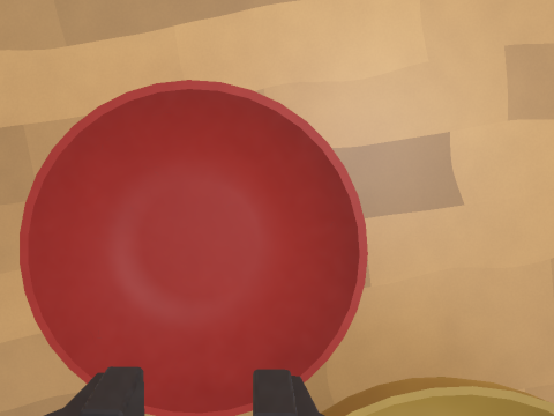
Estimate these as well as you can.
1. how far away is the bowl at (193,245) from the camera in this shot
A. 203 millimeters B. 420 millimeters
A
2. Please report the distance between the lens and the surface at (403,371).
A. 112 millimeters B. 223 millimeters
B
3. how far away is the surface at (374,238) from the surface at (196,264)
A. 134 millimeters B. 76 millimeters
B
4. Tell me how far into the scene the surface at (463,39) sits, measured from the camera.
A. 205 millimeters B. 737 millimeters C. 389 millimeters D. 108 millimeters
A
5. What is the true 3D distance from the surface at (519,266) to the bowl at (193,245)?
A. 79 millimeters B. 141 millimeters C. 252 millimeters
B
